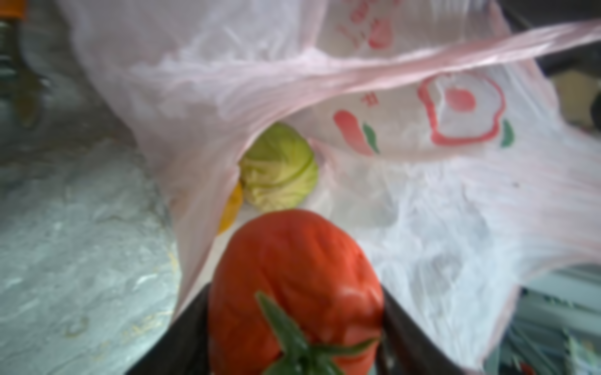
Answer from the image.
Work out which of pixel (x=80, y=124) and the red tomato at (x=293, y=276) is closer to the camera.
Should be the red tomato at (x=293, y=276).
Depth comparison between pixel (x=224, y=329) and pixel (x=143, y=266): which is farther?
Pixel (x=143, y=266), by depth.
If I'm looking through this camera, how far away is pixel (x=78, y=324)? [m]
The depth is 0.172 metres.
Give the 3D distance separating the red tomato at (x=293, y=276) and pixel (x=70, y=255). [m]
They're about 0.216 metres apart.
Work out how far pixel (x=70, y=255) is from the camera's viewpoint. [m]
0.173 metres or so.
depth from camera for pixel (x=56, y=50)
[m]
Roughly 0.181 metres from the viewpoint.
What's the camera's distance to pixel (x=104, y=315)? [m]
That's 0.181 metres.
